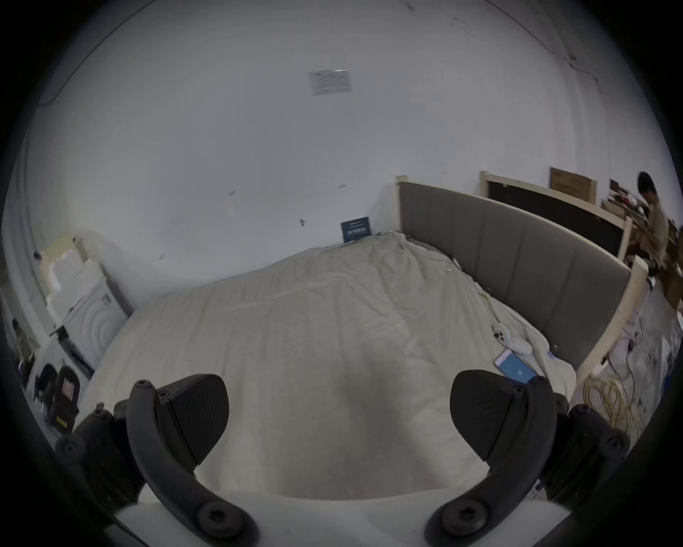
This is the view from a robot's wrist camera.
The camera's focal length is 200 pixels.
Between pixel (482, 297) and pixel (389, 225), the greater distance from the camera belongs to pixel (389, 225).
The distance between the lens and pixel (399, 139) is 102.6 centimeters.
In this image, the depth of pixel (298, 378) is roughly 48.3 centimeters.
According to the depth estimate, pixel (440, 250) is 82.7 centimeters from the camera.
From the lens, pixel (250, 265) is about 117.6 centimeters away.
